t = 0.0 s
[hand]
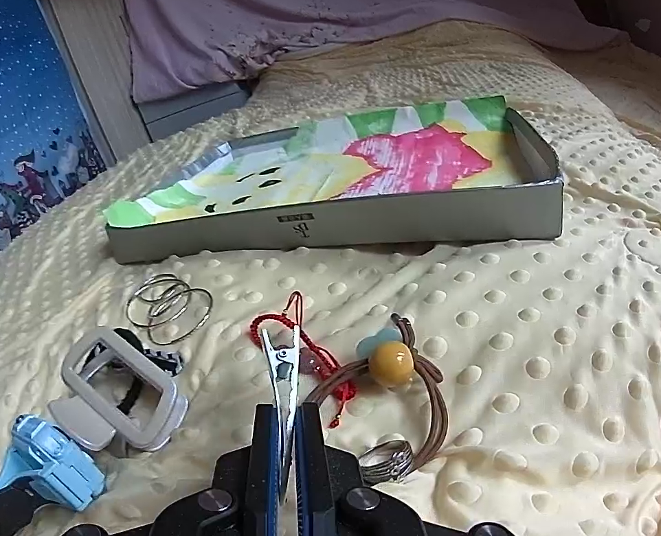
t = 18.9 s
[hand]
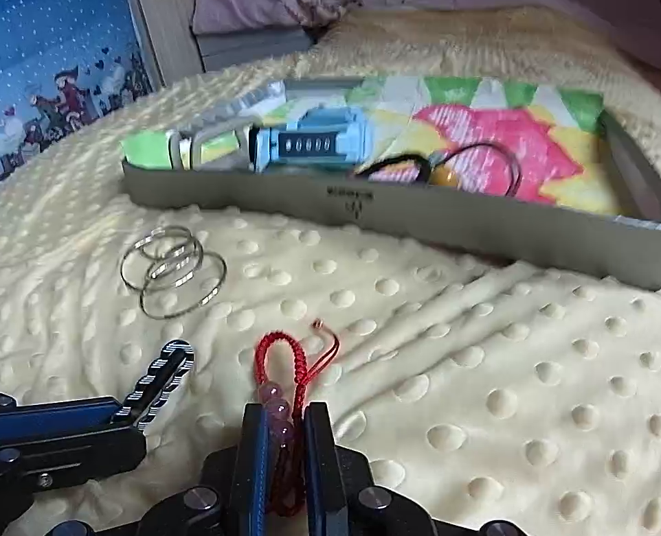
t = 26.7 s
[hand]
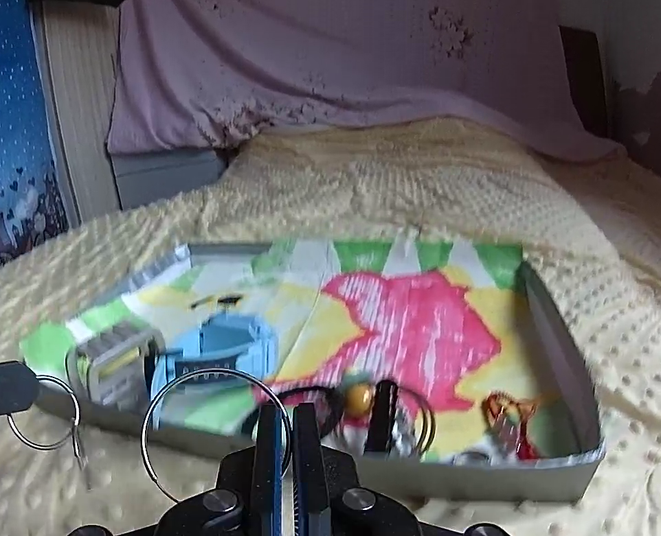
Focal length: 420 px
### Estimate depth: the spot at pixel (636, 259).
55.4 centimeters

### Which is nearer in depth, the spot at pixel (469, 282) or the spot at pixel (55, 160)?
the spot at pixel (469, 282)

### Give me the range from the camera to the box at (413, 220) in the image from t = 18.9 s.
19.8 centimeters

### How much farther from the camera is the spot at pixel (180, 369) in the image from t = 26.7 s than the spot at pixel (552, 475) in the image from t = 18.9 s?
11.2 centimeters

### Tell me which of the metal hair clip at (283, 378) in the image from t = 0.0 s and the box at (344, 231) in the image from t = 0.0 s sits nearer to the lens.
the metal hair clip

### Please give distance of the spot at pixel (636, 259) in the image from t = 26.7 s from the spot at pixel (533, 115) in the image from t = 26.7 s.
103.0 centimeters

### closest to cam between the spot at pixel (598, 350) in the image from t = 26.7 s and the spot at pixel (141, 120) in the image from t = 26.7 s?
the spot at pixel (598, 350) in the image from t = 26.7 s

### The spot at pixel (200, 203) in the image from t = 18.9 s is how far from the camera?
24.9 centimeters

